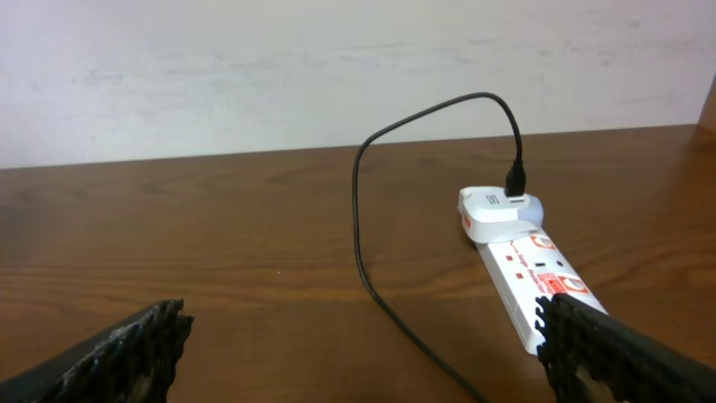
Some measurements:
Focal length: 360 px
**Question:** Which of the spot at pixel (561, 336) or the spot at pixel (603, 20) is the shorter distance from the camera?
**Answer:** The spot at pixel (561, 336)

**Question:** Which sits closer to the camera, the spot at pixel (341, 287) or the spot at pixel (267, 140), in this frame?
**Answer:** The spot at pixel (341, 287)

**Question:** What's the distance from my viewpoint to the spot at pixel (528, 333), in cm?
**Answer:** 26.1 cm

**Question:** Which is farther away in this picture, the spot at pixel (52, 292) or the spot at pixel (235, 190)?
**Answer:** The spot at pixel (235, 190)

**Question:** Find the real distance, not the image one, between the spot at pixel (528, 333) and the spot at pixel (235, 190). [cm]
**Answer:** 40.6 cm

